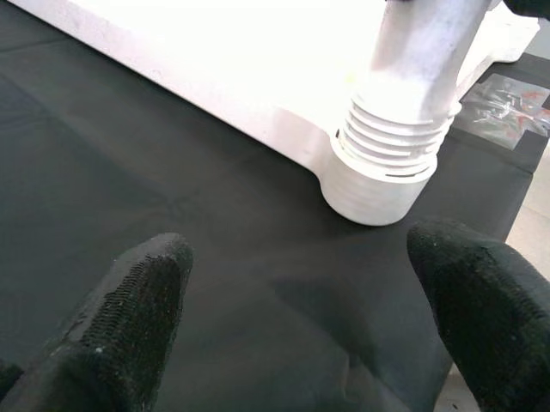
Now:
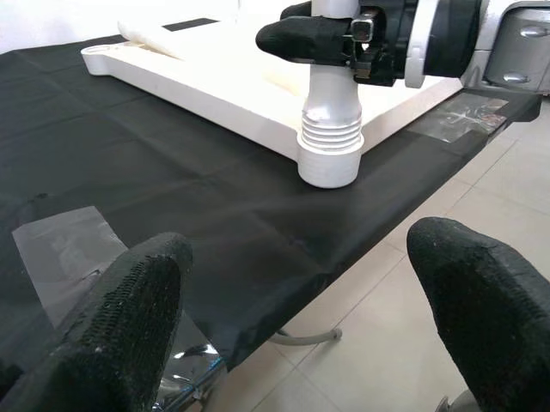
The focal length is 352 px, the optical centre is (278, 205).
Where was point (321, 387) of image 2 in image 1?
hidden
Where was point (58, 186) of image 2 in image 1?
out of view
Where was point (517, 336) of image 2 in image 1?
on the gripper
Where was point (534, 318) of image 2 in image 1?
on the gripper
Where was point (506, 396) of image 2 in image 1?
on the gripper
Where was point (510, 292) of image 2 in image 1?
on the gripper
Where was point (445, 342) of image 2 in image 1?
on the gripper
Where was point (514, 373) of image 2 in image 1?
on the gripper
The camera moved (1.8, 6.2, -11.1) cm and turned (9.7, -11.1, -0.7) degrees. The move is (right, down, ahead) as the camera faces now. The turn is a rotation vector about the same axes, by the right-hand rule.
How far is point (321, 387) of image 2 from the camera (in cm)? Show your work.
Same point in image 1: hidden, so can't triangulate
Depth ≈ 82.3 cm
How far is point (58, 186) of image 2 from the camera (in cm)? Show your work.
Same point in image 1: out of view, so can't triangulate
Depth ≈ 31.2 cm
